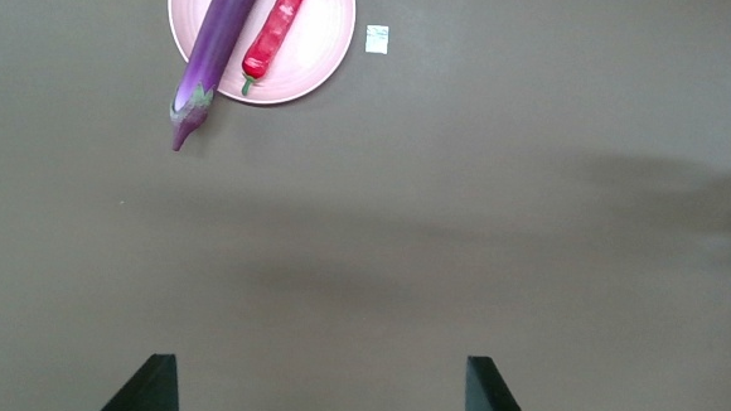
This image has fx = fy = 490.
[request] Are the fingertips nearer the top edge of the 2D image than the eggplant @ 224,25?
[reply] nope
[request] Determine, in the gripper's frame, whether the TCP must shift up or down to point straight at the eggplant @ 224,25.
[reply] up
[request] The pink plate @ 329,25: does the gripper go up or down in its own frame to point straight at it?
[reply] up
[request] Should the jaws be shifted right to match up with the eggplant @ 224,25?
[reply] nope
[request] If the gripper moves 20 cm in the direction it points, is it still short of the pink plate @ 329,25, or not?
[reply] yep
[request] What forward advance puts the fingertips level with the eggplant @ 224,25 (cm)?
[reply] 35.4 cm
